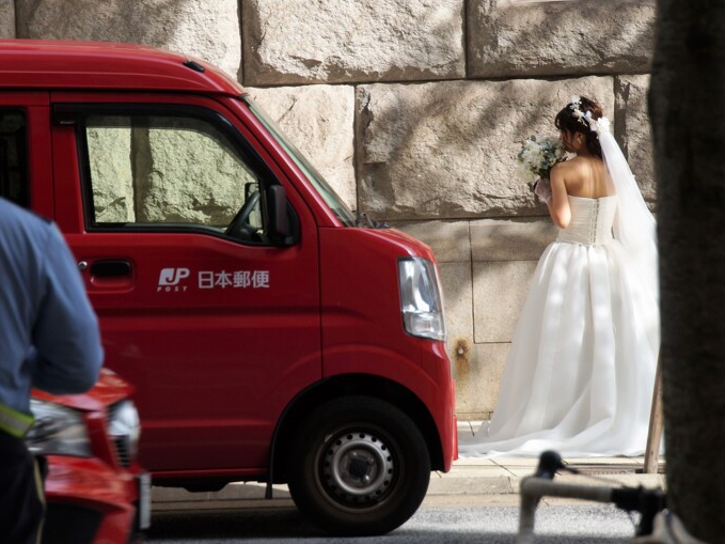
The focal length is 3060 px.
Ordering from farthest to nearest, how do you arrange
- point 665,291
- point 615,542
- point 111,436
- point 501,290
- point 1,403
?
point 501,290 → point 615,542 → point 111,436 → point 665,291 → point 1,403

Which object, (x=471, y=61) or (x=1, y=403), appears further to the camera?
(x=471, y=61)

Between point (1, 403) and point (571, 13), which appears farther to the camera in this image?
point (571, 13)

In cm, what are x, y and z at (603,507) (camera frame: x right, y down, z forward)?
(124, 121, 1573)

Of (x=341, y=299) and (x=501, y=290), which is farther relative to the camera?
(x=501, y=290)

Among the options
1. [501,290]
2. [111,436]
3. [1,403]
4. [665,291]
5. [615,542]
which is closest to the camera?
[1,403]

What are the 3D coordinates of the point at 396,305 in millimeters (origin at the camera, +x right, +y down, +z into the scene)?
(154, 149, 13802)

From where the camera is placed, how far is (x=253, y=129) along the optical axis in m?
13.7

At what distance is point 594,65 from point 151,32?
10.4 ft

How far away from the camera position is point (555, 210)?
19.4 meters

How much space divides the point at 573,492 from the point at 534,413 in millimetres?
14261

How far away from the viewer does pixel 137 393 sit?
44.3ft

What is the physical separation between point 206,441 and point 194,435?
0.06 m

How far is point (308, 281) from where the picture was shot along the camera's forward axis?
13615 millimetres

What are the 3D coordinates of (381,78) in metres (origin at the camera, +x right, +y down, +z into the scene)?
(0.14, -1.39, 21.98)

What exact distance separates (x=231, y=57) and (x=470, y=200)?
2.00m

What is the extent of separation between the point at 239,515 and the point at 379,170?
6.65 m

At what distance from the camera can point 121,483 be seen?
10.1 meters

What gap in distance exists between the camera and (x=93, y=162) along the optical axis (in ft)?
44.3

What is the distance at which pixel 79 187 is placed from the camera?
529 inches

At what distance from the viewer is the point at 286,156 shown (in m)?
13.8

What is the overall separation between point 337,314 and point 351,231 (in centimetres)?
38

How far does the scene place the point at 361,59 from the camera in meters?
21.9
